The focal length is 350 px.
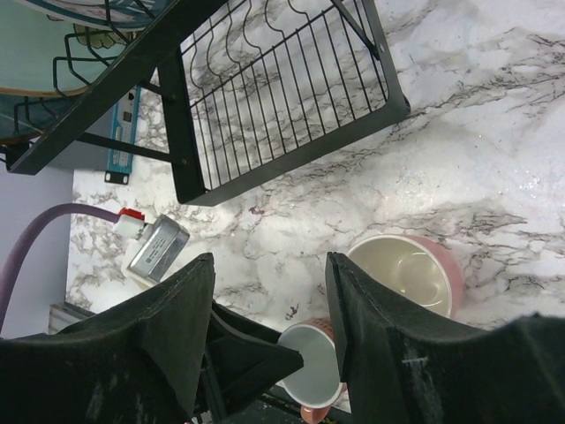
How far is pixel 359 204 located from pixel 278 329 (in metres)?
0.18

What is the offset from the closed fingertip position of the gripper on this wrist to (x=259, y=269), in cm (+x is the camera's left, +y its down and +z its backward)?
(2.7, 5.0, -28.9)

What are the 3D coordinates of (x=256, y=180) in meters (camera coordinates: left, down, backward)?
(0.033, -0.039, -0.397)

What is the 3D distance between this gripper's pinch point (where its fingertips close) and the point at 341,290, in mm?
44

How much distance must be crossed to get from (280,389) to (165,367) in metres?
0.37

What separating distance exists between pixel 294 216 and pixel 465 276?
7.52 inches

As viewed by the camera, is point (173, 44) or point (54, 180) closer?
point (173, 44)

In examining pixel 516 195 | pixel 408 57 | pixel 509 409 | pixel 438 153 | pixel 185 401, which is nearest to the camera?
pixel 509 409

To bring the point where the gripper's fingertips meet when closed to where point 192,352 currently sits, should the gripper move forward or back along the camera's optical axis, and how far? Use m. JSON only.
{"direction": "back", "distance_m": 0.039}

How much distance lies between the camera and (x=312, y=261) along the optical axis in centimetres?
39.5

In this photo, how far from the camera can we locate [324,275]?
0.39 m

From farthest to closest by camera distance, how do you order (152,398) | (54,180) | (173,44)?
(54,180) > (173,44) > (152,398)

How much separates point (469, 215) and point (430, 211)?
3.3 cm

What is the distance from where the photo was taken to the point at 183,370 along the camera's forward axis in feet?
0.33

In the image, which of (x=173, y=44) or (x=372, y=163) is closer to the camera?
(x=173, y=44)

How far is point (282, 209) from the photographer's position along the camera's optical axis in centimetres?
42.2

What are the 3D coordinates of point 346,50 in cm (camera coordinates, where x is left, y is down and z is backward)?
(-6.8, -18.2, -38.3)

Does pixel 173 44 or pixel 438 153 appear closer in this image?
pixel 173 44

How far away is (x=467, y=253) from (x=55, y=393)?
0.32m

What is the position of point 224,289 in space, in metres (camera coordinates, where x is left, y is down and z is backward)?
(0.082, 0.102, -0.471)

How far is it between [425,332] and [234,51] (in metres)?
0.50

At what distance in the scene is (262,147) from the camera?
0.45 meters

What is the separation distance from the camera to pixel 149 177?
0.58m

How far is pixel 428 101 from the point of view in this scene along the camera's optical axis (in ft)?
1.08

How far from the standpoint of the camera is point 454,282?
0.23 meters

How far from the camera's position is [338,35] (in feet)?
1.28

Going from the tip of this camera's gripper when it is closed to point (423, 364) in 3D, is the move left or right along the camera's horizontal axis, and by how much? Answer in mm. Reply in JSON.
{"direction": "right", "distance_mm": 25}
